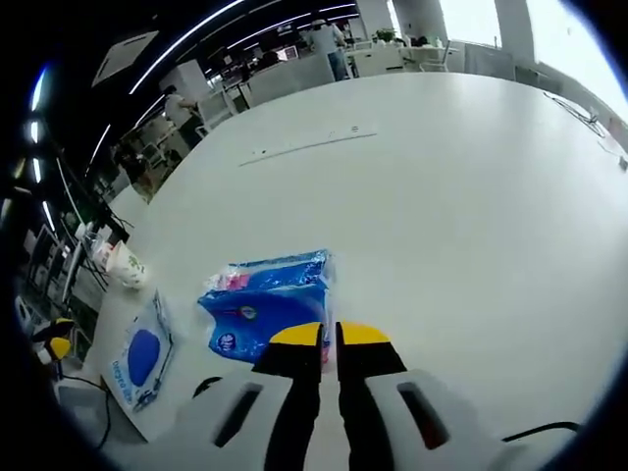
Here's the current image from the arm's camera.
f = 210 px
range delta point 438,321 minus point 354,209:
-11.2 cm
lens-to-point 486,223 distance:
19.1 cm
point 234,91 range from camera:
274.9 cm
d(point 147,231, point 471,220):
74.4 cm
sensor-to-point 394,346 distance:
15.2 cm
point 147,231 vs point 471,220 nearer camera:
Point 471,220
